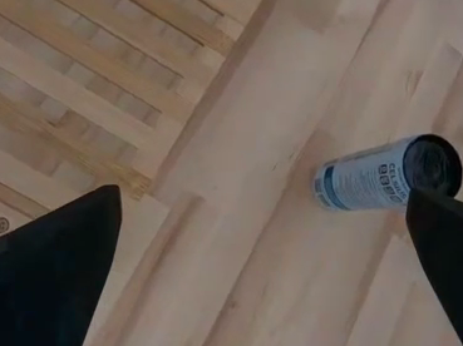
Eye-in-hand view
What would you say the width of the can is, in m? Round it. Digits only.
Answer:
0.05
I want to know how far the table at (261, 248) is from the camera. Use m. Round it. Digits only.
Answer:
0.42
